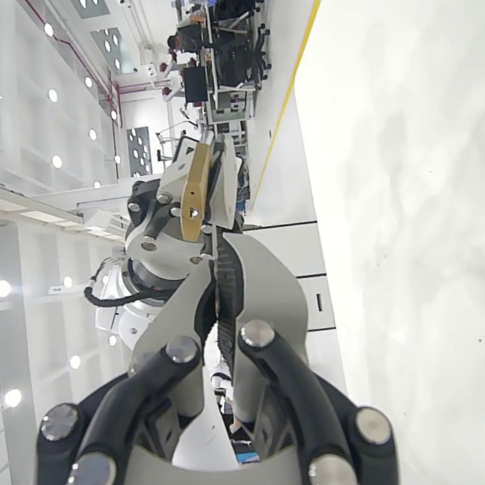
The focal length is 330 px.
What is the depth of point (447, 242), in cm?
25.1
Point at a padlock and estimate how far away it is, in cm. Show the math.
Location: (194, 200)
Edge pixels: (188, 240), (202, 142)
Size in pixels = √((202 - 188)² + (240 - 142)²) = 99 px
Real size ≈ 5.5 cm
Distance from the camera = focal length · real size / size in pixels = 330 · 5.5 / 99 = 18.3 cm
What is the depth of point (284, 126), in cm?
319.8
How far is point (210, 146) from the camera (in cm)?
18.6
